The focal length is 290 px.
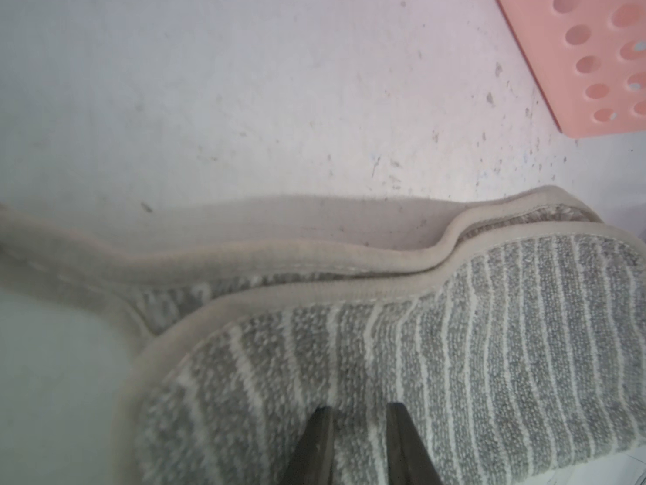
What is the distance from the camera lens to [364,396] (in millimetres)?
90

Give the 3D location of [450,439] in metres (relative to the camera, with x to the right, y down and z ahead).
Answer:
(0.052, 0.074, 0.113)

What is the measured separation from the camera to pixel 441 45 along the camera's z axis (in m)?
0.103

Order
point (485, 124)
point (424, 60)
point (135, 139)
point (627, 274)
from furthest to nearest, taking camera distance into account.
point (627, 274) → point (485, 124) → point (424, 60) → point (135, 139)

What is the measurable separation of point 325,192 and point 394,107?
0.120ft

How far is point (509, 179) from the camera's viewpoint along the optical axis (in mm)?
135

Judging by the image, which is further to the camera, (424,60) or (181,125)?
(424,60)

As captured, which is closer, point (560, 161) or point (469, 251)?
point (469, 251)

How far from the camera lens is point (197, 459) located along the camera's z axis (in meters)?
0.071

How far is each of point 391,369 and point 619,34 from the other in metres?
0.136

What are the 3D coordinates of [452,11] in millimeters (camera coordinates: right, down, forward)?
(47, -77, 104)

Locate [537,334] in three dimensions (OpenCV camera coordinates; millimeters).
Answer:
(100, 40, 129)

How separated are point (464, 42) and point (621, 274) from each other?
0.144 metres

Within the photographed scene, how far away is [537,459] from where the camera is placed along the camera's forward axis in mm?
127

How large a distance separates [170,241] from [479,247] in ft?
0.347

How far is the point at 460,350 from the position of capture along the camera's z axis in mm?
110

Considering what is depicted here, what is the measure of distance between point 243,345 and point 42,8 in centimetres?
7.1

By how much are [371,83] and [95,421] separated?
0.348ft

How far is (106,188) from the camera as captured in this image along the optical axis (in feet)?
0.203

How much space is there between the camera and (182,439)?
6.9cm

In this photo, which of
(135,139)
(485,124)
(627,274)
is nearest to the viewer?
(135,139)

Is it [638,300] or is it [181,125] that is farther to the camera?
[638,300]

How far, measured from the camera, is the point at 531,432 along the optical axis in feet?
0.419
